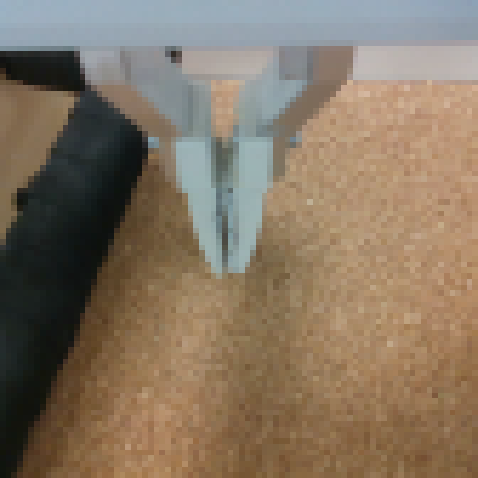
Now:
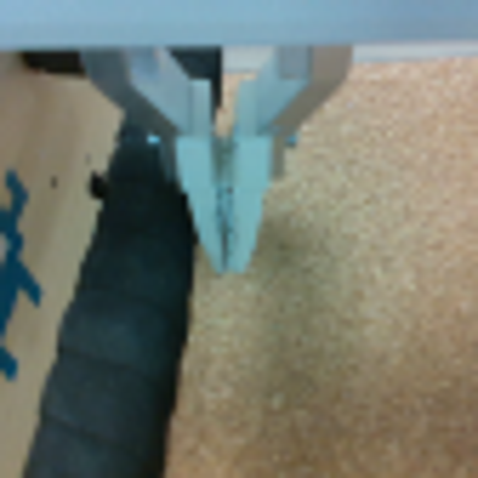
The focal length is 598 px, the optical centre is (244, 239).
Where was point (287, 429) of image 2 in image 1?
[148, 421]
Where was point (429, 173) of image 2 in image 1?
[346, 195]
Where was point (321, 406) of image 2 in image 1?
[184, 404]
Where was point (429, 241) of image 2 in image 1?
[326, 261]
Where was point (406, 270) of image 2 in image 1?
[297, 286]
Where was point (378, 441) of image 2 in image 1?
[225, 442]
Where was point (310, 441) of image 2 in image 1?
[165, 434]
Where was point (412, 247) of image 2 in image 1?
[309, 265]
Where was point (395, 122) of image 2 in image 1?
[328, 141]
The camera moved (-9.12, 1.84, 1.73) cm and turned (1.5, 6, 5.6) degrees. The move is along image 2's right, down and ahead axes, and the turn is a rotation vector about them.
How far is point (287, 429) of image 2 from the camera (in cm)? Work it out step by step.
Same point in image 1: (148, 421)
Lens distortion: small
Corrected for the turn = (148, 421) rotated by (-1.5, -6, -5.6) degrees = (101, 454)
Parallax in x = 101 − 287 = -186 px
Pixels from centre = 101 − 244 = -143 px
Depth = (focal length × move right − pixels from centre × move ahead) ÷ parallax = (598 × (-9.12) − (-143) × 1.73) ÷ (-186) = (-5453.76 − (-247.39)) ÷ (-186) = -5206.37 ÷ (-186) = 28.0 cm
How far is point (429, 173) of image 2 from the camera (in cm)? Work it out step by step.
Same point in image 1: (346, 195)
Lens distortion: small
Corrected for the turn = (346, 195) rotated by (-1.5, -6, -5.6) degrees = (278, 205)
Parallax in x = 278 − 429 = -151 px
Pixels from centre = 278 − 244 = 34 px
Depth = (focal length × move right − pixels from centre × move ahead) ÷ parallax = (598 × (-9.12) − 34 × 1.73) ÷ (-151) = (-5453.76 − 58.82) ÷ (-151) = -5512.58 ÷ (-151) = 36.5 cm
